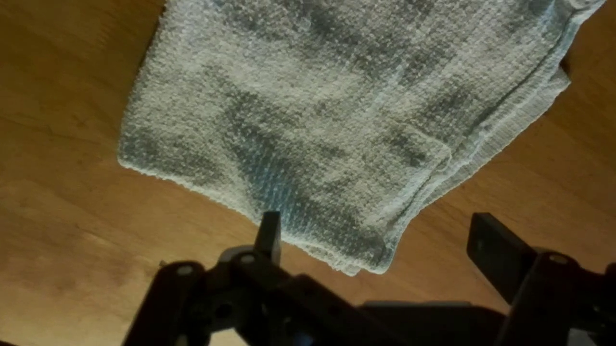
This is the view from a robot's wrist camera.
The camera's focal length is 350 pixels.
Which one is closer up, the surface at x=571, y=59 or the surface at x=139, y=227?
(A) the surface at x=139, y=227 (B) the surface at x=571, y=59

B

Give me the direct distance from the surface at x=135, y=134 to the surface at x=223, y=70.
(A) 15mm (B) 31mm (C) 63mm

C

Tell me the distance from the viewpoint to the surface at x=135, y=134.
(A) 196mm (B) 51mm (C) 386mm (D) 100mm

A

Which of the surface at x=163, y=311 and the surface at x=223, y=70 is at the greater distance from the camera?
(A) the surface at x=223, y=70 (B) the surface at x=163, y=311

A

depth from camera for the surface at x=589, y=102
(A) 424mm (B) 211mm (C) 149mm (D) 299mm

B

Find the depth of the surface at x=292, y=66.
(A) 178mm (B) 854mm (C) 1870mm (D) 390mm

A

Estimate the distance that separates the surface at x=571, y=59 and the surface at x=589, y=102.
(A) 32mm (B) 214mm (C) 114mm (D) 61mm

A

